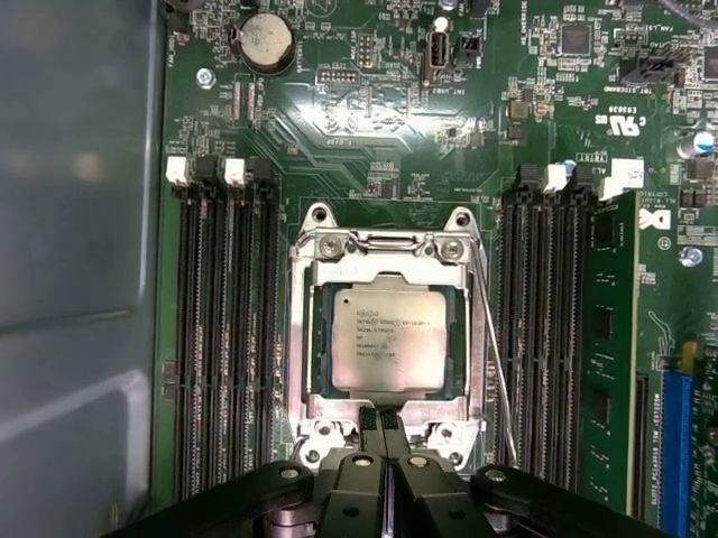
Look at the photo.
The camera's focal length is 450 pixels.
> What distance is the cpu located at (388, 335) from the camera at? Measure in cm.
16.9 centimeters
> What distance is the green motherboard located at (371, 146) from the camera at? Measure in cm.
17.7 centimeters
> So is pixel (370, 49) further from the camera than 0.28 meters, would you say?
no
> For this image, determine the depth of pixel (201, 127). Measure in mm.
176 millimeters
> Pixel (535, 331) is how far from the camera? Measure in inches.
6.9 inches
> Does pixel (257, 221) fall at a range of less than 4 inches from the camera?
no
